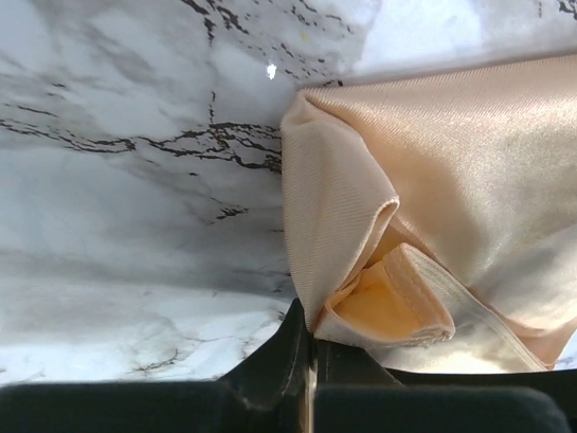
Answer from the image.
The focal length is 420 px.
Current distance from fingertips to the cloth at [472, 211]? 2.5 inches
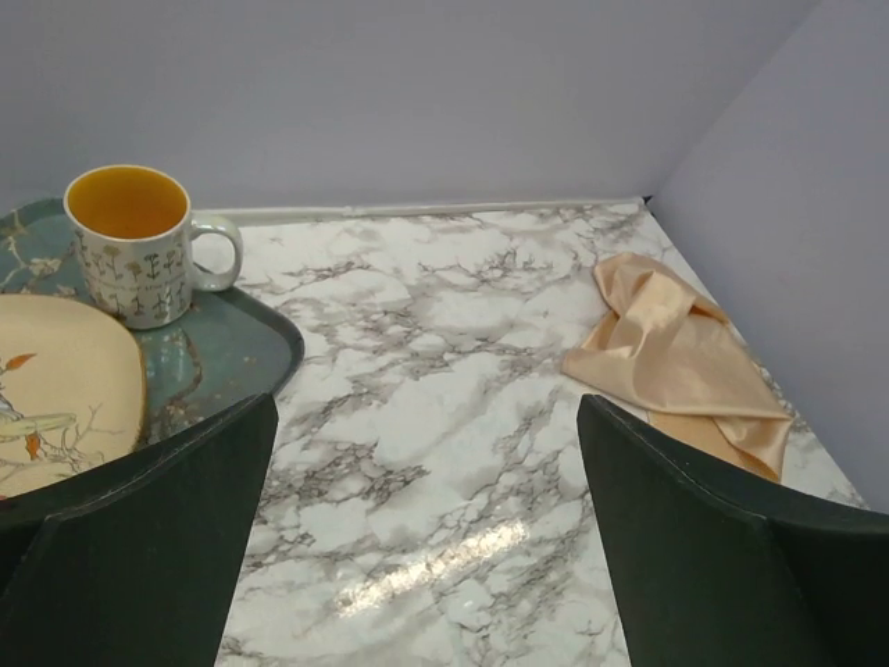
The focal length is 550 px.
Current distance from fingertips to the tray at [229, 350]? 16.3 inches
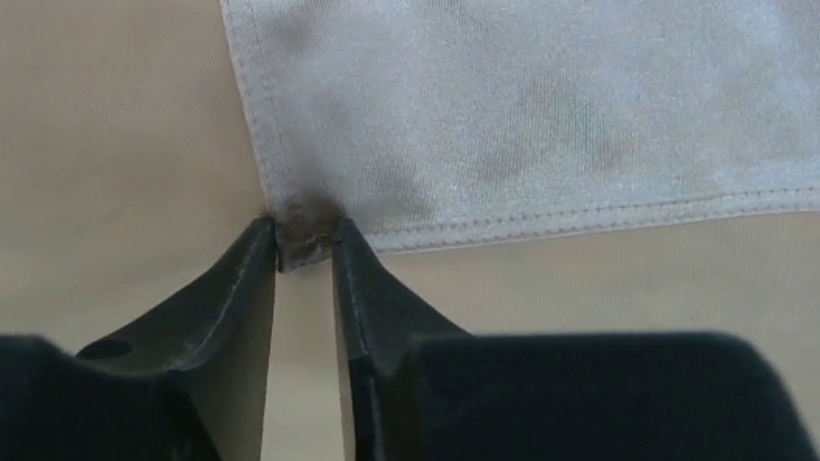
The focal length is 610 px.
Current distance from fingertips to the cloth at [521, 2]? 2.9 inches
